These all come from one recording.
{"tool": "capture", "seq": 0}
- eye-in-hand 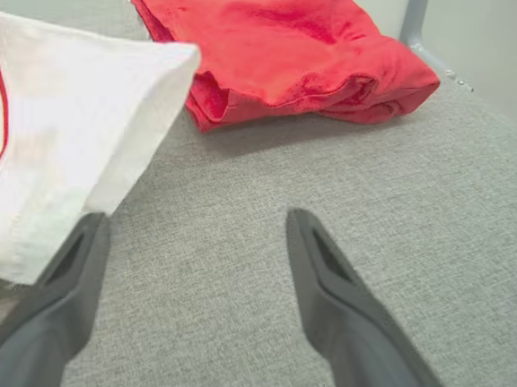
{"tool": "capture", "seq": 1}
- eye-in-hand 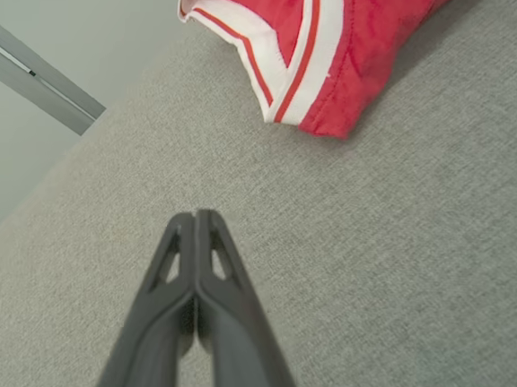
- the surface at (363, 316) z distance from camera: 170 mm
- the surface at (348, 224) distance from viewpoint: 191 mm
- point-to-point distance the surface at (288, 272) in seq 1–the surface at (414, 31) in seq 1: 128 mm
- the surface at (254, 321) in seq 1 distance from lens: 74 mm
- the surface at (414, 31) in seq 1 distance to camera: 222 mm
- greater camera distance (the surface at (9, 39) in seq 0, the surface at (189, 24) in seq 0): the surface at (189, 24) in seq 0
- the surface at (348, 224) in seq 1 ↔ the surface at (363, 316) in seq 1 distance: 38 mm
